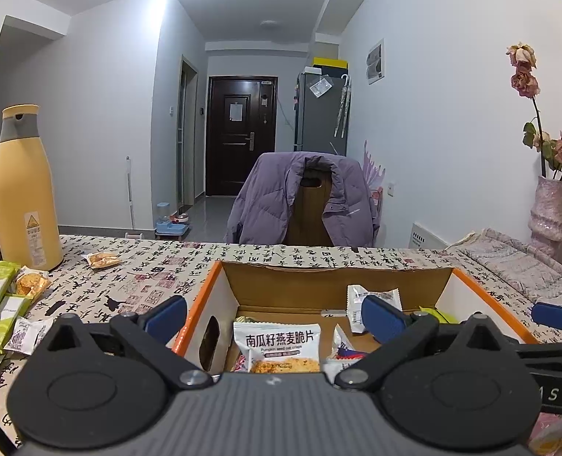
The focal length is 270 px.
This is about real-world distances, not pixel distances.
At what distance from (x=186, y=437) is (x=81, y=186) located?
3123mm

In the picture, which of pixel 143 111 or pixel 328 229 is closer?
pixel 328 229

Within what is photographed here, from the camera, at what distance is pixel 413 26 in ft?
3.985

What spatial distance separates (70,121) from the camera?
2.097 meters

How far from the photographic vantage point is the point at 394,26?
146.0 centimetres

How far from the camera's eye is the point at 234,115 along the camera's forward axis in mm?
4305

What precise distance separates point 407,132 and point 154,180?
2295mm

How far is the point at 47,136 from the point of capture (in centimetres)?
209.4

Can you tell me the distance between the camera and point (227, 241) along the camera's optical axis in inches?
45.84

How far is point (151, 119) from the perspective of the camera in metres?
2.252

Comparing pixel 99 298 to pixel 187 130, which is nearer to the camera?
pixel 99 298

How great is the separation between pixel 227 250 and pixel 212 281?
0.263 meters

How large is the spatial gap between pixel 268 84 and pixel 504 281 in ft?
15.007

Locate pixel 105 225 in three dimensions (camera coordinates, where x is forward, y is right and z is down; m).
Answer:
(2.472, -1.855, -0.025)

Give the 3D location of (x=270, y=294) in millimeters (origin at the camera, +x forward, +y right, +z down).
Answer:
(338, -13, 83)

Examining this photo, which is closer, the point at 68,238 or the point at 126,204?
the point at 68,238

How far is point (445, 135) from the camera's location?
1.118 metres

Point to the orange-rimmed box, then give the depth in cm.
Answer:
(200, 298), 23.9 cm
